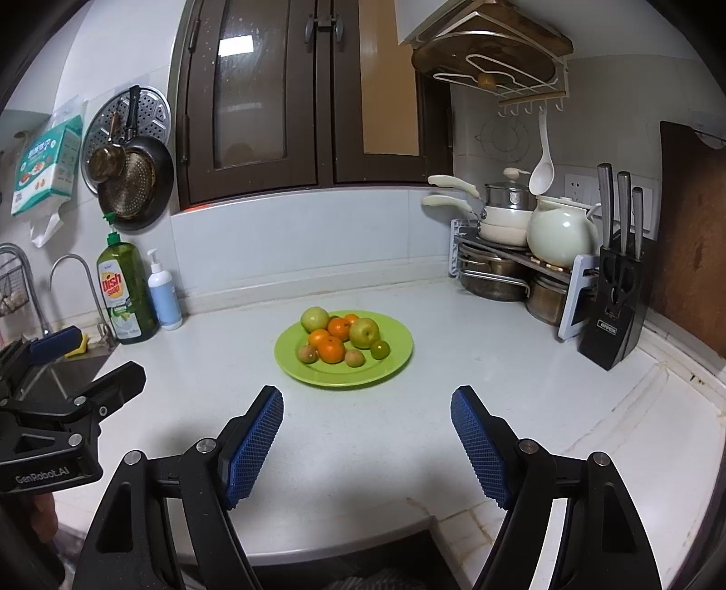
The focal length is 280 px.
The distance between the lens and the surface at (376, 232) is 68.3 centimeters.
Looking at the surface at (325, 371) and the surface at (291, 291), what sits nearer the lens is the surface at (325, 371).
Relative to the camera, the surface at (580, 231) sits at a depth of 37.8 centimeters.
